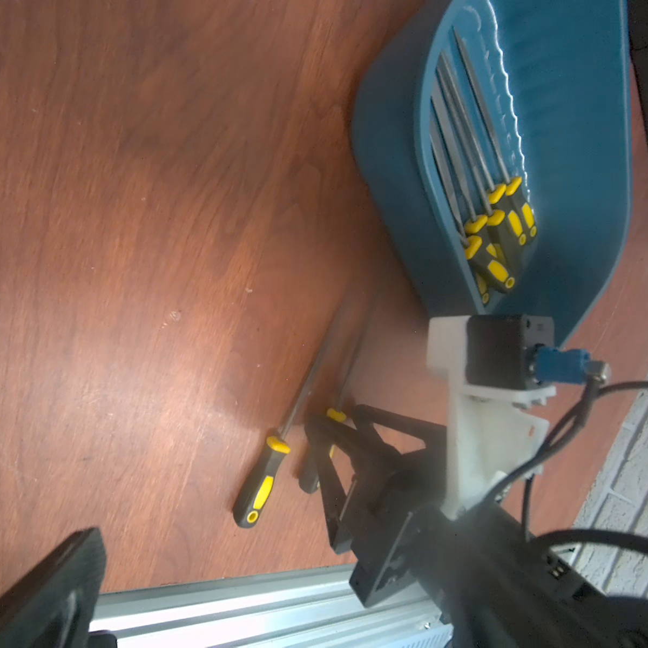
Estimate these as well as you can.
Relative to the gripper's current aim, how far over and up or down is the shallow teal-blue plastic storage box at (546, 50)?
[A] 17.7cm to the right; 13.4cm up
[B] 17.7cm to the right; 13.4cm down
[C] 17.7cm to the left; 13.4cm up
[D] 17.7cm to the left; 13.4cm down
[A]
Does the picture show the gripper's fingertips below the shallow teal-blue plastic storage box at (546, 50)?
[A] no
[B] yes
[B]
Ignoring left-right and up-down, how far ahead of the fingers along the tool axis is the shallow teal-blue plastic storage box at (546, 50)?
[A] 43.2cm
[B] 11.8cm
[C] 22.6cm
[C]
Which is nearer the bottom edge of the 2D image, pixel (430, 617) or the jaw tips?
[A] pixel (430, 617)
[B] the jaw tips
[A]
